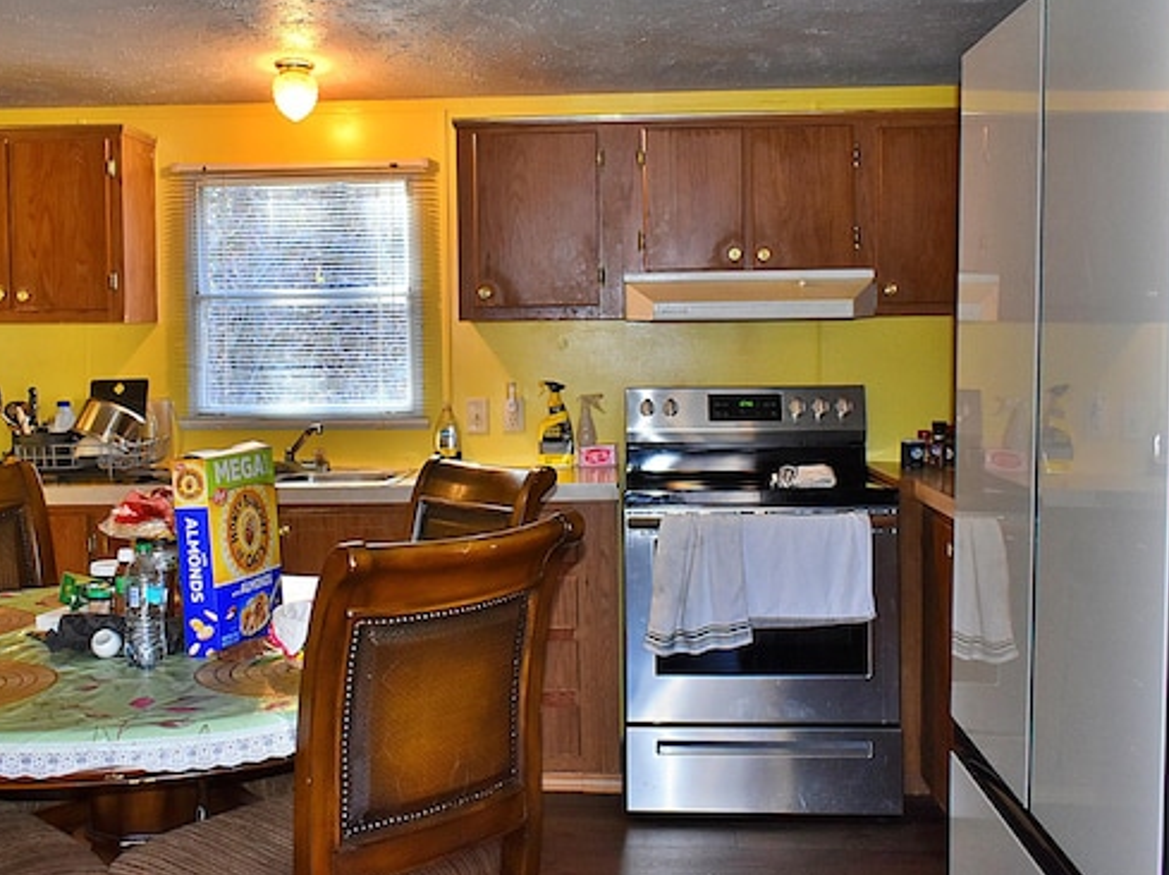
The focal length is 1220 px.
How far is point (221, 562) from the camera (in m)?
2.018
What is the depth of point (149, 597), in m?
2.002
